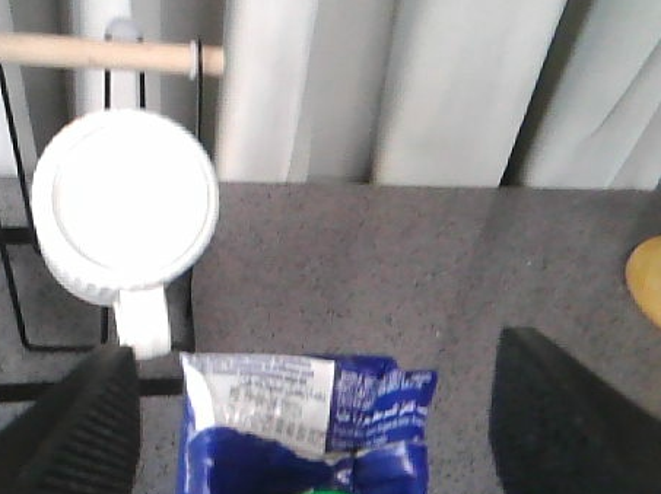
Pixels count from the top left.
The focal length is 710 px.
Before the grasp: does the cup seen at [124, 181] fit within a 1 in grip aperture?
=> no
